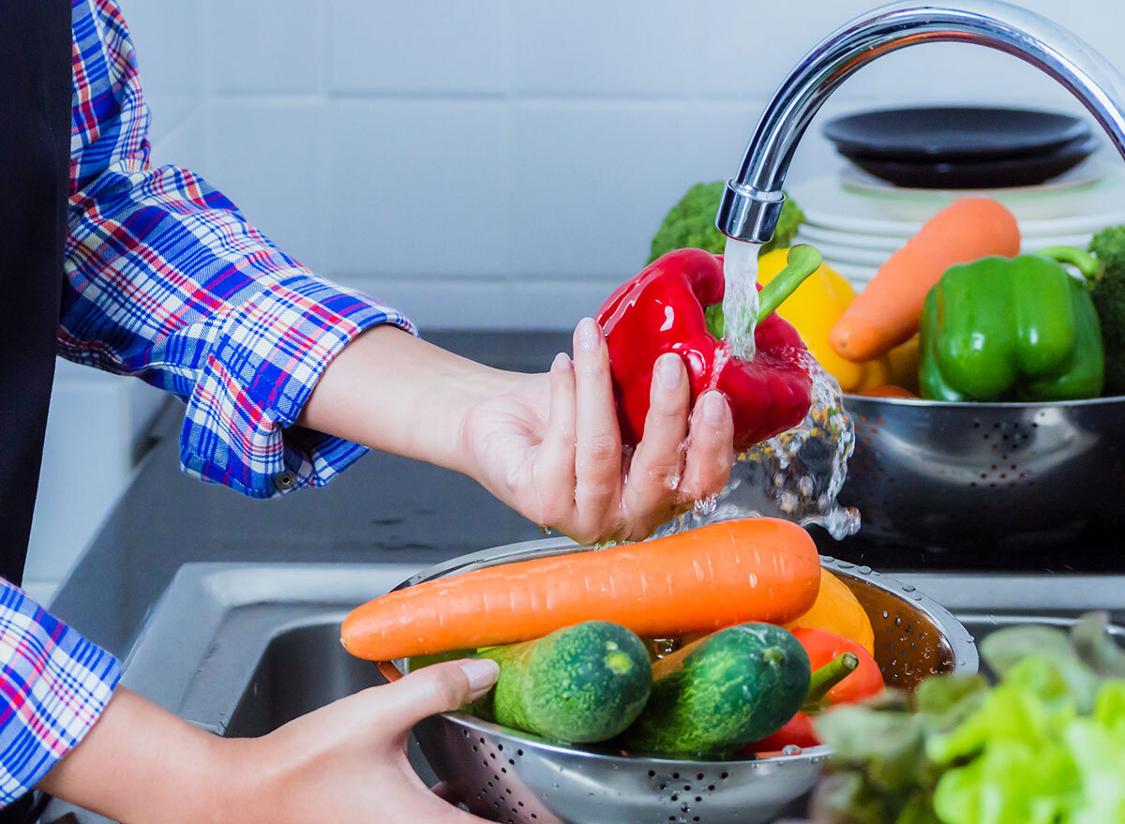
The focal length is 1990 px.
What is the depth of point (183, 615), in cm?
92.1
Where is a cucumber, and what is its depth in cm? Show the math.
Pixel: (569, 682)
Endpoints: (466, 707), (651, 668)
Size in pixels = sqrt((651 - 466)**2 + (707 - 668)**2) = 189 px
True size ~ 6.5 cm
Distance = focal length * true size / size in pixels = 1990 * 6.5 / 189 = 68.4 cm
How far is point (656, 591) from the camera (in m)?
0.80
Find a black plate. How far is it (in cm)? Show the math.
Pixel: (952, 133)
Endpoints: (825, 135), (1087, 130)
Size in pixels = sqrt((1087 - 825)**2 + (135 - 130)**2) = 262 px
True size ~ 16.4 cm
Distance = focal length * true size / size in pixels = 1990 * 16.4 / 262 = 124.6 cm
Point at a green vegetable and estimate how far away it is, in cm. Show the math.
Pixel: (722, 694)
Endpoints: (621, 743), (803, 651)
Size in pixels = sqrt((803 - 621)**2 + (743 - 651)**2) = 204 px
True size ~ 7.1 cm
Distance = focal length * true size / size in pixels = 1990 * 7.1 / 204 = 69.3 cm
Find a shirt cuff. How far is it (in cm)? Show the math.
Pixel: (275, 387)
Endpoints: (225, 484), (328, 284)
Size in pixels = sqrt((328 - 225)**2 + (484 - 284)**2) = 225 px
True size ~ 10.3 cm
Distance = focal length * true size / size in pixels = 1990 * 10.3 / 225 = 91.1 cm
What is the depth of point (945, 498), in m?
0.94
